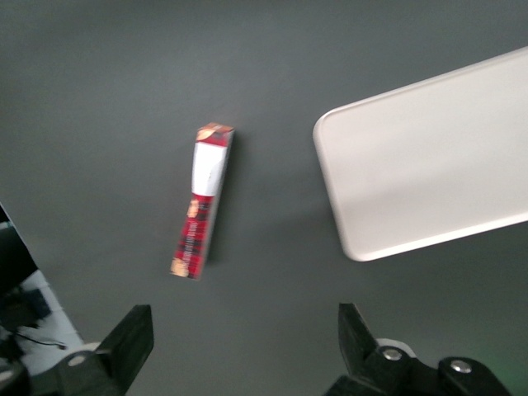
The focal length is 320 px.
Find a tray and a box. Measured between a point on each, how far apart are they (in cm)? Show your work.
Tray: at (436, 157), depth ≈ 47.0 cm
Box: at (204, 202), depth ≈ 42.4 cm
Gap in the image plane ≈ 34.1 cm
Depth gap = 47.0 - 42.4 = 4.6 cm
Straight-line distance = √(gap in the image plane² + depth gap²) = √(34.1² + 4.6²) = 34.4 cm
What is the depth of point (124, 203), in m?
0.511
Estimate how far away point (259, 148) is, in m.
0.480
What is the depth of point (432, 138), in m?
0.463
